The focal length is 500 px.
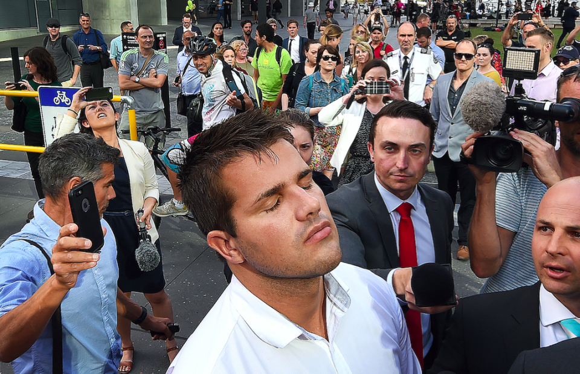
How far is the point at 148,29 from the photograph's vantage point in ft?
24.5

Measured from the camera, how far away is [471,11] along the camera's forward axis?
42.8 metres

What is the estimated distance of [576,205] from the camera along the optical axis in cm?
189

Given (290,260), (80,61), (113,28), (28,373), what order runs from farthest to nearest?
(113,28), (80,61), (28,373), (290,260)

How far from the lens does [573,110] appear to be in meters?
2.38

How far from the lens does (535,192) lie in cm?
252

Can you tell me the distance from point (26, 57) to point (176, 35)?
689cm

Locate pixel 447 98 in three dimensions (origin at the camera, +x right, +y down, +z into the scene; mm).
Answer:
(1847, -1042, 5879)

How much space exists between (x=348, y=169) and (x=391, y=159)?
2405 mm

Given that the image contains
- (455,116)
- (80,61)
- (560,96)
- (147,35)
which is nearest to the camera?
(560,96)

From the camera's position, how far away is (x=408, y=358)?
5.80ft

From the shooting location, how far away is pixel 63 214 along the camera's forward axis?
257cm

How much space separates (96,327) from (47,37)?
1027cm

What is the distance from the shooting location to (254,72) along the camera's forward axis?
9.80 meters

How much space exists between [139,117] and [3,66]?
490 inches

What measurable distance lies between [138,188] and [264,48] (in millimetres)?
5762

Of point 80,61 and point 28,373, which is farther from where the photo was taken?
point 80,61

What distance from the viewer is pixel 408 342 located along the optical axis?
5.89 ft

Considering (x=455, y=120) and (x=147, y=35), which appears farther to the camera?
(x=147, y=35)

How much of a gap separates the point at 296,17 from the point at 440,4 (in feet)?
37.9

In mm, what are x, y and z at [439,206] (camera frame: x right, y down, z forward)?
(773, 103, 2590)

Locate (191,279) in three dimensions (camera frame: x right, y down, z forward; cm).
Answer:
(-101, 95, 516)
